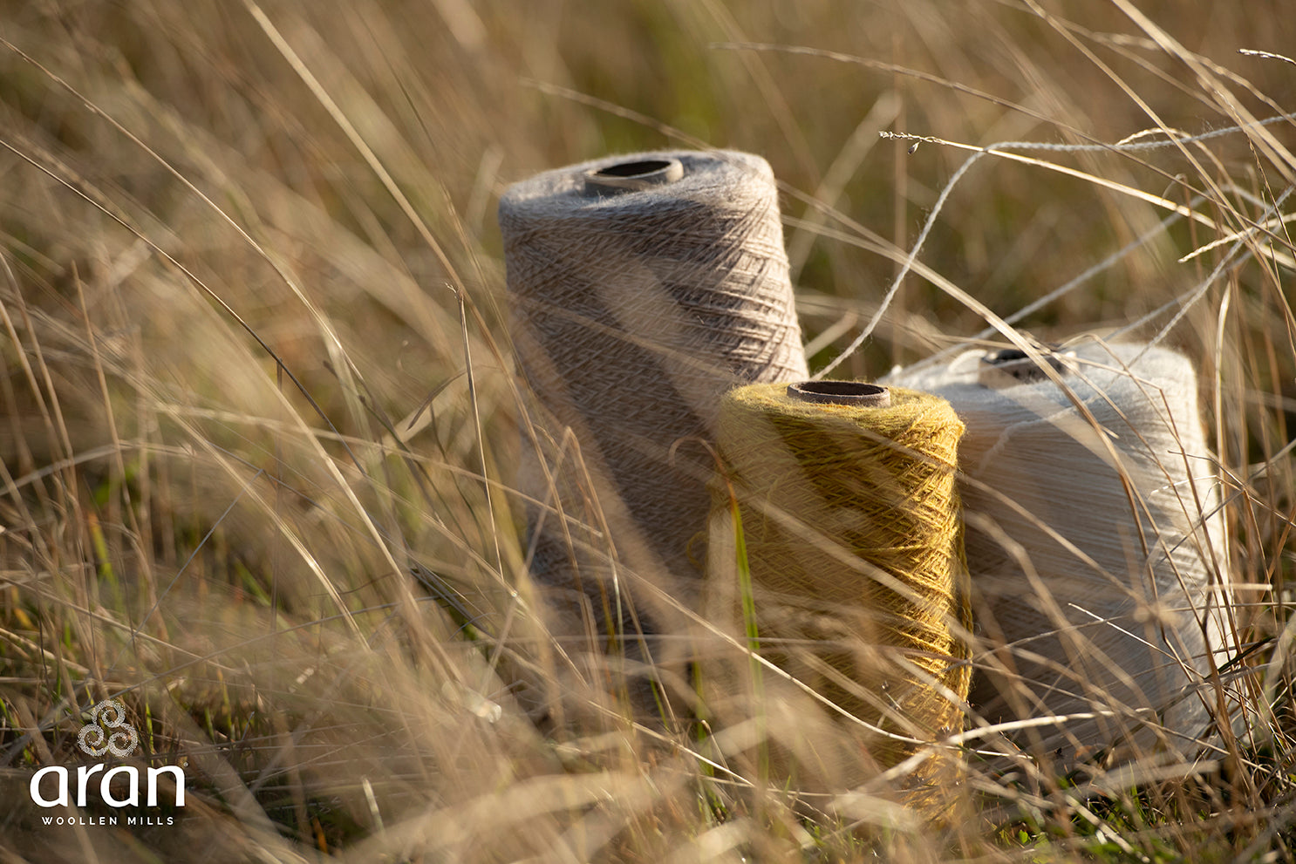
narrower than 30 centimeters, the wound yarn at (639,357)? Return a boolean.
true
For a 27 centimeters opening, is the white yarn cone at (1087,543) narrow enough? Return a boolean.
true
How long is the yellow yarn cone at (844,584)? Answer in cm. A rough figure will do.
17
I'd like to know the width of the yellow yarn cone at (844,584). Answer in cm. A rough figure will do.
10
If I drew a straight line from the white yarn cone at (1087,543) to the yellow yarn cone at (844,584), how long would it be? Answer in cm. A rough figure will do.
12
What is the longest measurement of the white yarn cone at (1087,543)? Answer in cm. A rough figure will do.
17
